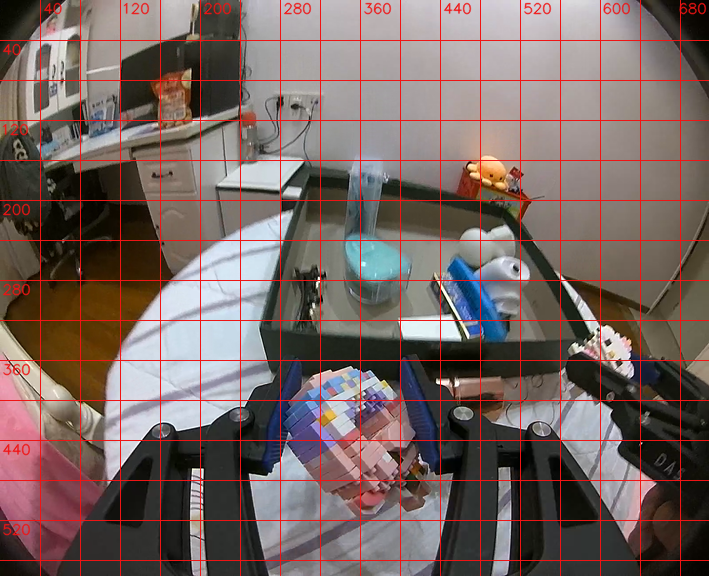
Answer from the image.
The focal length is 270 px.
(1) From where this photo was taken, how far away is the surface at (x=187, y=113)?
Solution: 717 mm.
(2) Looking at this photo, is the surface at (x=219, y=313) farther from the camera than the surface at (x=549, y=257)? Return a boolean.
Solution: False
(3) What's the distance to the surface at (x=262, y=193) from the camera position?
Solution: 1018 mm.
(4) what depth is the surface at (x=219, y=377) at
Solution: 174 mm.
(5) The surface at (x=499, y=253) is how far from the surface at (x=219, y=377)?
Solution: 304 mm.
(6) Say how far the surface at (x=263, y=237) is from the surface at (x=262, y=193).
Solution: 835 mm.
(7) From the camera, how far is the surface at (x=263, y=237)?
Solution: 296 mm.
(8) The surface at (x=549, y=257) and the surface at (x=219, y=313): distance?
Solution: 1926 mm.
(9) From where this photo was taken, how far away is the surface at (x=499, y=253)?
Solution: 278 mm.
